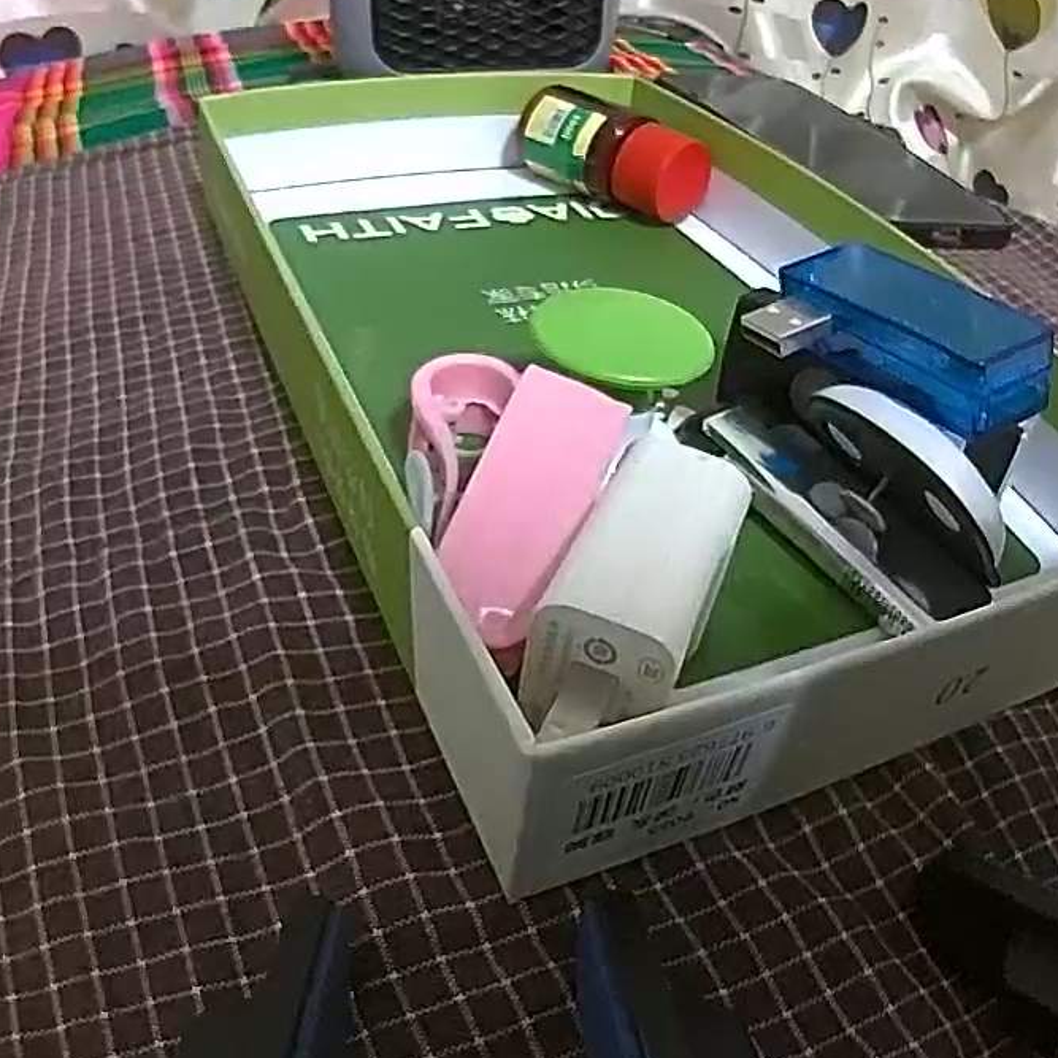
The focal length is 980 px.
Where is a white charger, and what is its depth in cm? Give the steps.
Location: (628, 601)
Endpoints: (563, 561), (701, 630)
Size in the image = sqrt((701 - 563)^2 + (630 - 561)^2) = 154 px
True size: about 1.9 cm
Depth = focal length * true size / size in the image = 980 * 1.9 / 154 = 12.1 cm
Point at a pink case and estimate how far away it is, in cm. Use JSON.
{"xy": [557, 437], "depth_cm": 13.7}
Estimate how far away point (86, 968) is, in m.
0.120
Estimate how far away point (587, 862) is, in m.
0.125
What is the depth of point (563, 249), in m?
0.247
